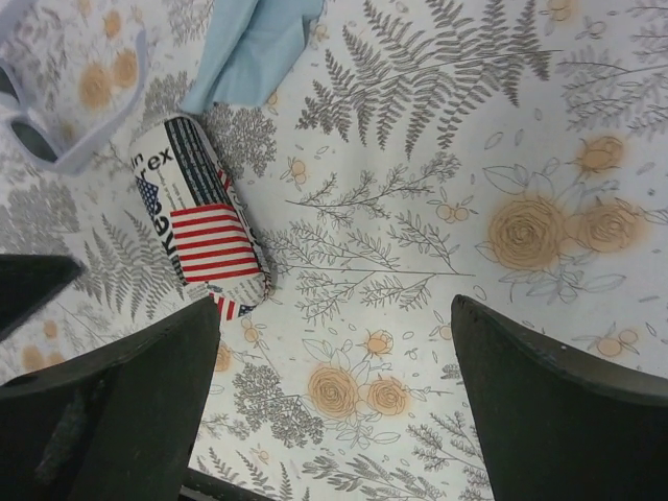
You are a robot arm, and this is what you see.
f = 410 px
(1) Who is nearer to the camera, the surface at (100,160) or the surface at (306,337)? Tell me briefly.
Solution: The surface at (306,337).
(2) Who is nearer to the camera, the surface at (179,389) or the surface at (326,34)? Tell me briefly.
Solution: The surface at (179,389).
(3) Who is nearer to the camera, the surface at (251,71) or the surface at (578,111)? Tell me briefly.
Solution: The surface at (578,111).
